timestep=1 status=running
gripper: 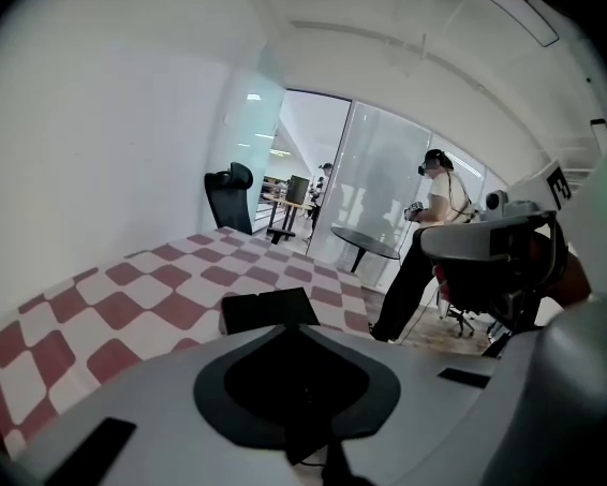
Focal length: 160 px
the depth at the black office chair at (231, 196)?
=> Depth: 99.1 centimetres.
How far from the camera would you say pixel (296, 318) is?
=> 19.2 centimetres or so.
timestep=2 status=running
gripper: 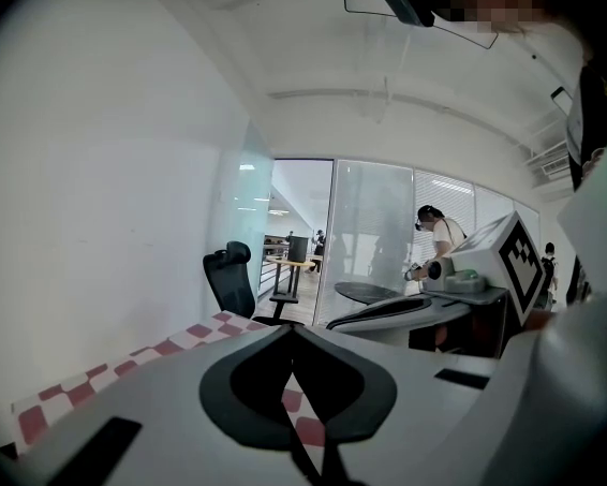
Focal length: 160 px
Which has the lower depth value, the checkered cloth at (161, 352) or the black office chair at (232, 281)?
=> The checkered cloth sits closer.
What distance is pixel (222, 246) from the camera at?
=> I'd say 142.0 centimetres.
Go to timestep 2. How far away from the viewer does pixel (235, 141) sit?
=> It's roughly 132.4 centimetres from the lens.
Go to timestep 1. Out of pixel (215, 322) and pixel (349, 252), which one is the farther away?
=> Pixel (349, 252) is further away.
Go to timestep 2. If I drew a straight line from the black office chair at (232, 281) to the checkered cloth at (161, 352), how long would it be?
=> Estimated: 73.8 centimetres.
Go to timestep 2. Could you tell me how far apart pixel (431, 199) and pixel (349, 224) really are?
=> They're about 118.2 centimetres apart.
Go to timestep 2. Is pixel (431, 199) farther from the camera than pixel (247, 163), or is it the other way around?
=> I'd go with pixel (431, 199).
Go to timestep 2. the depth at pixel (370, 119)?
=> Around 186.8 centimetres.
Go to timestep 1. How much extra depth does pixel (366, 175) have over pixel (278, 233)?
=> About 52.9 centimetres further away.
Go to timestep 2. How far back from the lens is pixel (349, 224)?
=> Estimated at 201.1 centimetres.
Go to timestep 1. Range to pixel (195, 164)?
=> 95.1 centimetres, roughly.
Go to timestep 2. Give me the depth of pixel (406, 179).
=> Its depth is about 187.0 centimetres.
